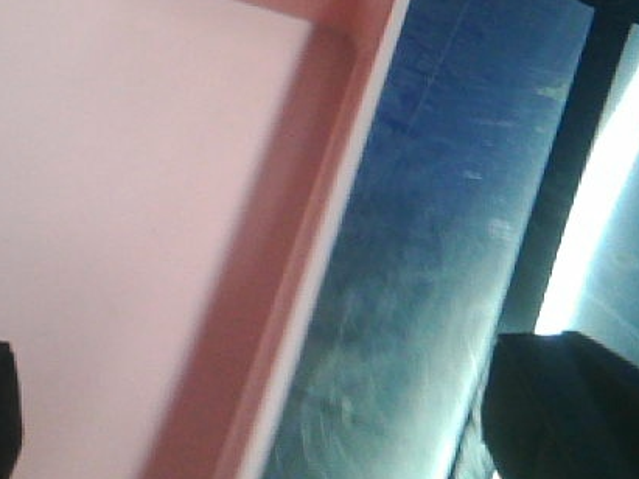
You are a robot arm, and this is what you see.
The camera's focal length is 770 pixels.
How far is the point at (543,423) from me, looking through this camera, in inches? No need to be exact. Around 4 inches
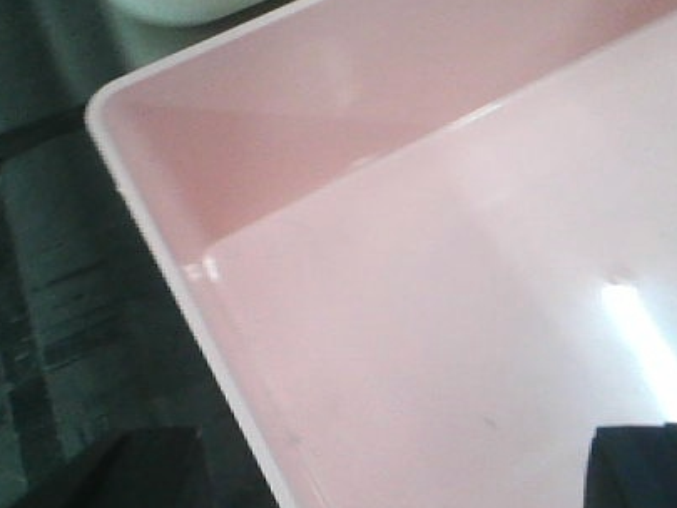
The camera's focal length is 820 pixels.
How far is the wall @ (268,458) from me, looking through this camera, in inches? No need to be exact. Around 9 inches
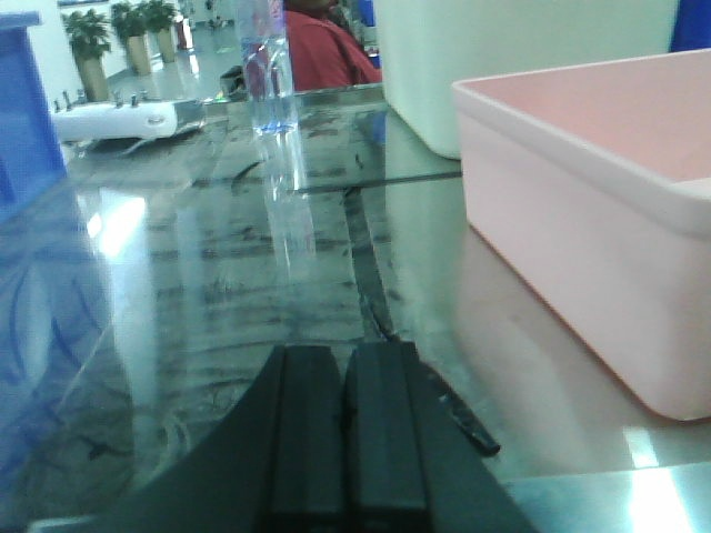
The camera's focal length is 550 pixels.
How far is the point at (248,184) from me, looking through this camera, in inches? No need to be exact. Around 20 inches
